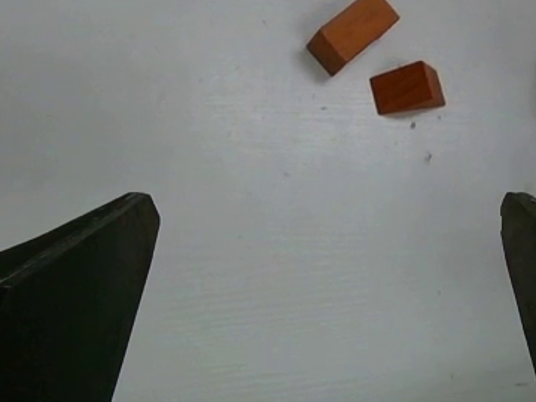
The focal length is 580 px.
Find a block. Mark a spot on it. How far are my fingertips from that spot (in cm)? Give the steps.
Where the fingertips would meet: pixel (325, 204), depth ≈ 14.9 cm
Block: pixel (368, 17), depth ≈ 40.7 cm
Ahead = object depth - fingertip depth = 40.7 - 14.9 = 25.8 cm
Right of the fingertips ≈ 2.0 cm
Down from the fingertips ≈ -10.3 cm
Distance = sqrt(ahead^2 + right^2 + down^2) = sqrt(25.8^2 + 2.0^2 + (-10.3)^2) = 27.9 cm
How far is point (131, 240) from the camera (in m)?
0.136
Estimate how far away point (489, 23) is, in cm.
48.4
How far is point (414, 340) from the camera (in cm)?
39.5
